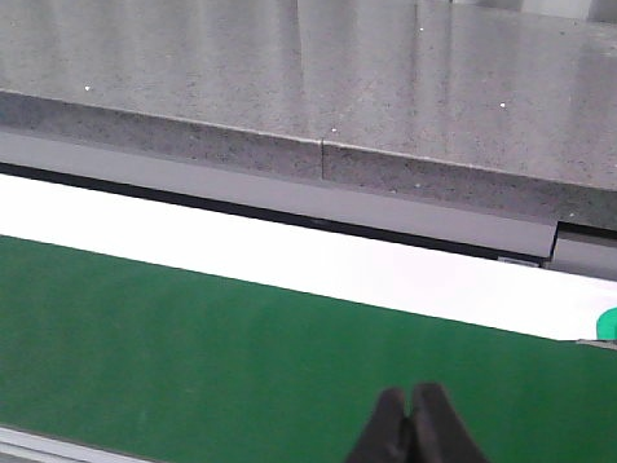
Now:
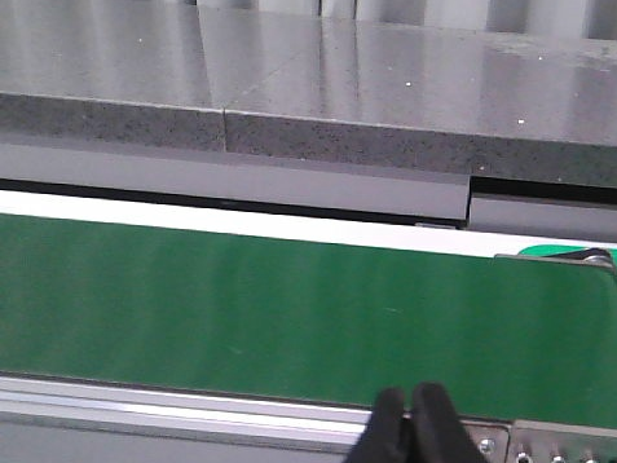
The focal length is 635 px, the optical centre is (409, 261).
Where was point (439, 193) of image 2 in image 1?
[524, 230]
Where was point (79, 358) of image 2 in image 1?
[192, 441]
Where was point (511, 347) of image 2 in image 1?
out of view
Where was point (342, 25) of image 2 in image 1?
[438, 12]
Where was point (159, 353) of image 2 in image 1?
[261, 441]
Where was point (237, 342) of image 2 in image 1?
[329, 433]
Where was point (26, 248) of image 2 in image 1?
[144, 302]
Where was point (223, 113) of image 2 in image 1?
[321, 144]
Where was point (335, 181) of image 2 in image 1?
[422, 212]
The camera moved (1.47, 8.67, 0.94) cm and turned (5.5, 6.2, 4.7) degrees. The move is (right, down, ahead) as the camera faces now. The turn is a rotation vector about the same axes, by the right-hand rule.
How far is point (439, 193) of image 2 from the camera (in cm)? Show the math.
Same point in image 1: (524, 230)
Lens distortion: small
With the camera's turn undone = (524, 230) rotated by (-5.5, -6.2, -4.7) degrees = (454, 285)
Disparity in y = 285 - 193 = 92 px
Pixels from centre = 285 - 261 = 24 px
Depth = (focal length * move down - pixels from centre * move ahead) / disparity = (635 * 8.67 - 24 * 0.94) / 92 = (5505.45 - 22.56) / 92 = 5482.89 / 92 = 59.6 cm
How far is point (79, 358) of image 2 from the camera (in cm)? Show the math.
Same point in image 1: (192, 441)
Lens distortion: small
With the camera's turn undone = (192, 441) rotated by (-5.5, -6.2, -4.7) degrees = (122, 540)
Disparity in y = 540 - 358 = 182 px
Pixels from centre = 540 - 261 = 279 px
Depth = (focal length * move down - pixels from centre * move ahead) / disparity = (635 * 8.67 - 279 * 0.94) / 182 = (5505.45 - 262.26) / 182 = 5243.19 / 182 = 28.8 cm
